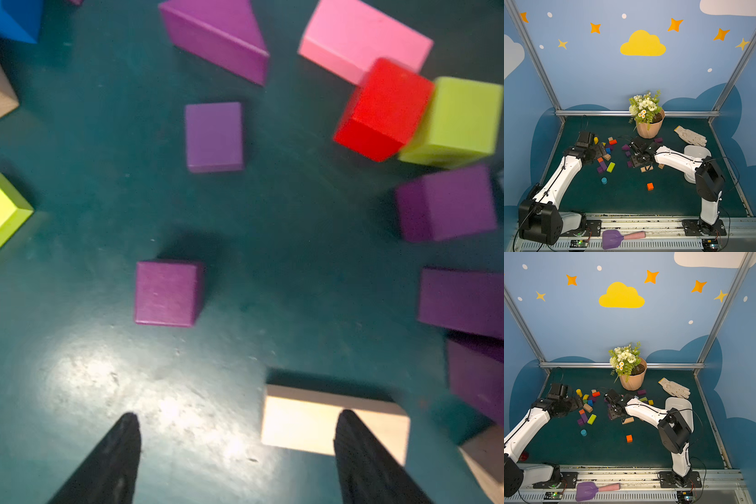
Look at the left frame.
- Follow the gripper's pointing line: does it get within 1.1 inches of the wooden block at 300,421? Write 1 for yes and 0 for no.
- 0
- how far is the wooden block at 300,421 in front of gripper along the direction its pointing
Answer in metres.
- Something like 0.047 metres.
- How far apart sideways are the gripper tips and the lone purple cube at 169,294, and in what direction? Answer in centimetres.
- 3.1 centimetres left, roughly.
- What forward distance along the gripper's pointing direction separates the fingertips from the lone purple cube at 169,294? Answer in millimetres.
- Estimated 63 millimetres.
